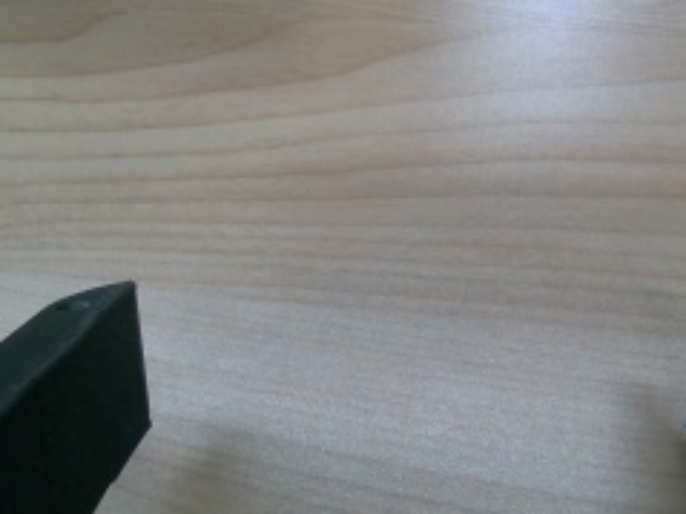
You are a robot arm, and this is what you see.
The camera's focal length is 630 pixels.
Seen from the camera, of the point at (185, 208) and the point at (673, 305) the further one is the point at (185, 208).
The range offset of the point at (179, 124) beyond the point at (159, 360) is 3 cm.
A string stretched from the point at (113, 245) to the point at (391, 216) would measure 6 cm.
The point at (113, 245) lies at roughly 14 cm from the camera.
